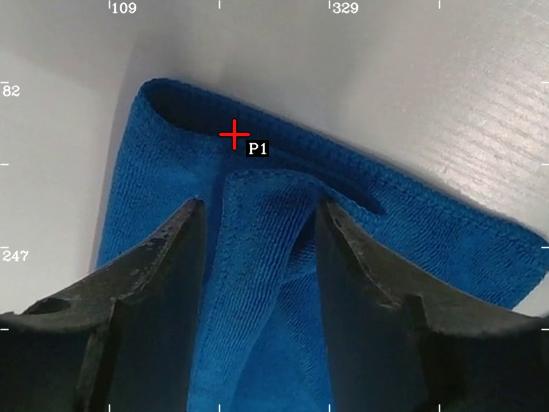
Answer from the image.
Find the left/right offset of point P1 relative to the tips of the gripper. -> left: 0.3 inches
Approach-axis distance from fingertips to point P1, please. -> 0.9 inches
